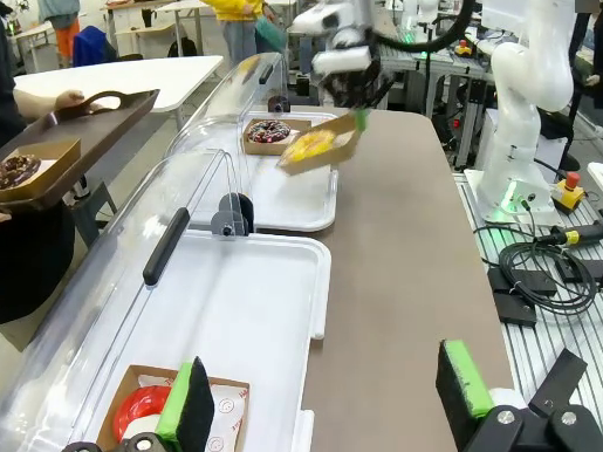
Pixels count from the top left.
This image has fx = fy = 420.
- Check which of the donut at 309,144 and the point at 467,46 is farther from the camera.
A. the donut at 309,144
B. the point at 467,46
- B. the point at 467,46
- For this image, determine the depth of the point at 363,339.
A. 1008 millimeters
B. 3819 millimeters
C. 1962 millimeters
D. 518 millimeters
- D. 518 millimeters
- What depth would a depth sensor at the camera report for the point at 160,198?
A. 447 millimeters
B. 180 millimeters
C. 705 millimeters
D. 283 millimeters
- A. 447 millimeters
